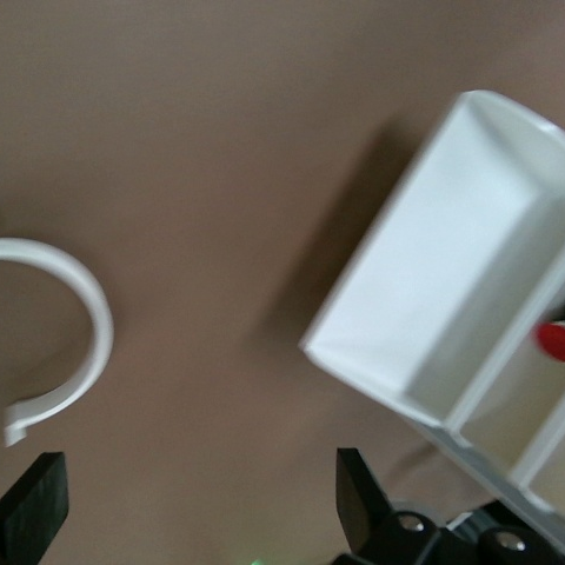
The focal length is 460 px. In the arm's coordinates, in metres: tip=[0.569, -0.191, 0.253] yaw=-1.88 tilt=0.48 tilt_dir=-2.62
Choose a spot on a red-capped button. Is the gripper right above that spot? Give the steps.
Red-capped button: pixel (560, 338)
Spot straight below the gripper: (110, 250)
Gap right in the image ≈ 0.345 m
Gap up in the image ≈ -0.075 m
Image right, in the arm's axes = (cos(yaw), sin(yaw)) = (cos(-1.88), sin(-1.88)) = (-0.304, -0.953)
Image up, in the arm's axes = (-sin(yaw), cos(yaw)) = (0.953, -0.304)
Move = gap right × image right + gap up × image up = 0.345 × (-0.304, -0.953) + (-0.075) × (0.953, -0.304) = (-0.176, -0.306) m
Goal = tip + move = (0.569, -0.191) + (-0.176, -0.306) = (0.393, -0.497) m
Length of the move = √((-0.176)² + (-0.306)²) = 0.353 m
Lined up (within 0.02 m)? 0.353 ≥ 0.02, so no
